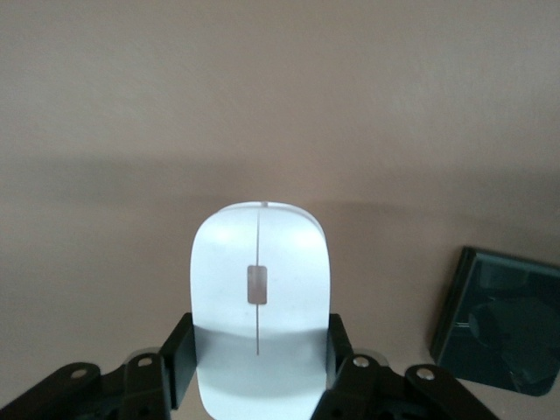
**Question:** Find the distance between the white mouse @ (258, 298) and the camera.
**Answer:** 131 mm

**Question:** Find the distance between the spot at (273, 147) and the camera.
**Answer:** 207 mm

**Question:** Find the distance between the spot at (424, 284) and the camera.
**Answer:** 215 mm

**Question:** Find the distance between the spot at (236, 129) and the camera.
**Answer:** 207 mm

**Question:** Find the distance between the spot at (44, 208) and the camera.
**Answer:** 230 mm

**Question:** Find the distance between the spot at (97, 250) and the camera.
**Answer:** 233 mm

